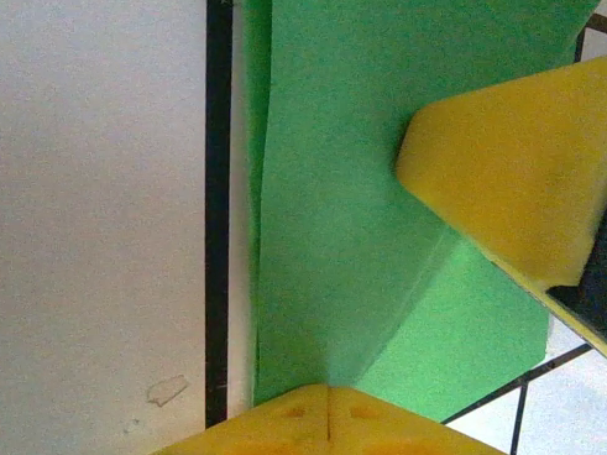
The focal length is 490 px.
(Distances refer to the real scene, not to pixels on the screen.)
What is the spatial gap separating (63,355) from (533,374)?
13.2cm

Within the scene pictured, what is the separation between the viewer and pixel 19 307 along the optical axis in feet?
0.199

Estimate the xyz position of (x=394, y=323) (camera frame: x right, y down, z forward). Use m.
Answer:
(0.019, 0.020, 0.102)

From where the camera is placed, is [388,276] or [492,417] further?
[492,417]

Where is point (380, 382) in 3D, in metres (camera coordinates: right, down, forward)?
(0.016, 0.033, 0.104)

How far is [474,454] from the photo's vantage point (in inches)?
2.56

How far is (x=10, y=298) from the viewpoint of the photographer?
0.060 metres

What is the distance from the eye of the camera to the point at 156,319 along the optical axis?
0.234 feet

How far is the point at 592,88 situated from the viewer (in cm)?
6.4

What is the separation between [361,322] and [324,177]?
31mm

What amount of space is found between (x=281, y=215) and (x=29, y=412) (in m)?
0.045

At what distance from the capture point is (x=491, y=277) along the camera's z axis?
0.393 feet

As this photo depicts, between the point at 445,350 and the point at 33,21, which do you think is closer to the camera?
the point at 33,21

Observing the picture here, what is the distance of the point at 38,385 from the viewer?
0.064 m

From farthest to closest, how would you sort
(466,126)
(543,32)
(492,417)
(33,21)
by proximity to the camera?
1. (492,417)
2. (543,32)
3. (466,126)
4. (33,21)

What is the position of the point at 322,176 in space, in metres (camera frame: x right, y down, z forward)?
(0.003, -0.009, 0.083)

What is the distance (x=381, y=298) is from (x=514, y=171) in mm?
38

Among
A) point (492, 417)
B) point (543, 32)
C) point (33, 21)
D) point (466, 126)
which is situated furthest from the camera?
point (492, 417)

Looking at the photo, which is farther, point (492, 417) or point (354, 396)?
point (492, 417)

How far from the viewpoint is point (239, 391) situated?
83 mm

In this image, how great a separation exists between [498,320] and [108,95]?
108 millimetres

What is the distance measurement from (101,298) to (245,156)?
29 millimetres

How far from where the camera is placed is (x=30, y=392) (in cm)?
6.3
